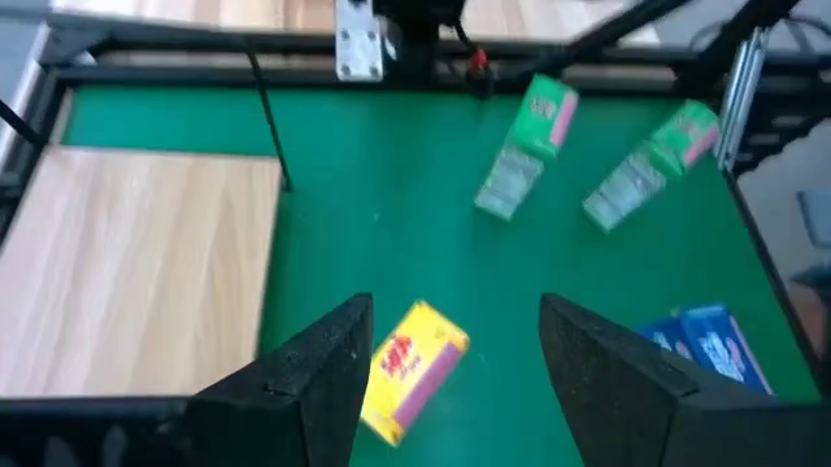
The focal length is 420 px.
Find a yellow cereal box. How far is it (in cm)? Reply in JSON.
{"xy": [417, 357], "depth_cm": 24.2}
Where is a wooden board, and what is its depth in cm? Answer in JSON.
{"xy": [134, 254], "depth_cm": 32.6}
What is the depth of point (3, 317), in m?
0.296
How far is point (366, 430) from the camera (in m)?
0.336
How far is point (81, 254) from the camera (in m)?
0.321
